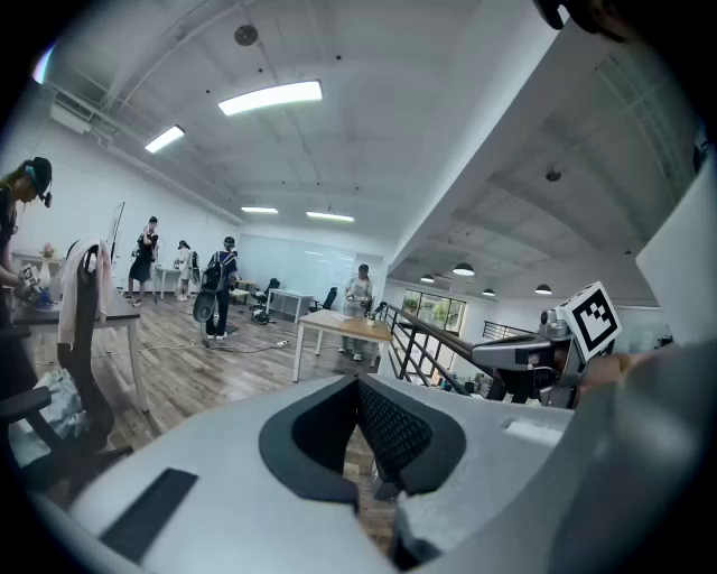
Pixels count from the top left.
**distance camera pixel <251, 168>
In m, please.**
3.50

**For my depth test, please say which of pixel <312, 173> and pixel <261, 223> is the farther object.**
pixel <261, 223>

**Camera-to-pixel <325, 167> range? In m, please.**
3.38

